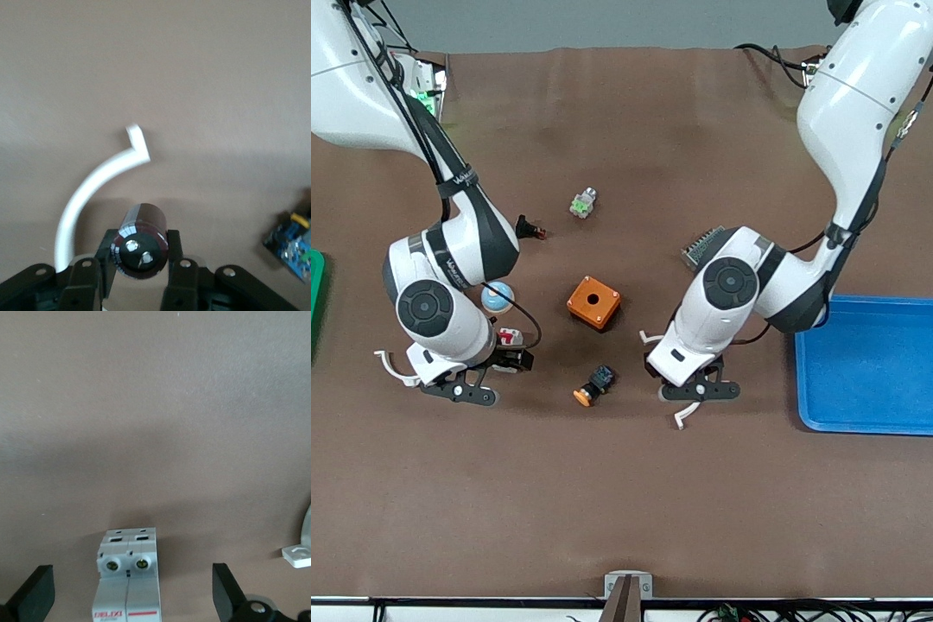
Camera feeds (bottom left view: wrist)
The actual distance between the point at (173, 486) and the circuit breaker at (127, 591) is close to 7.6cm.
A straight line from the point at (10, 506) to the point at (95, 468) would be 7.0cm long.
Relative to the camera, the circuit breaker at (127, 591) sits at a depth of 15.4cm.
From the lens, the point at (266, 319) is about 17.4cm away.
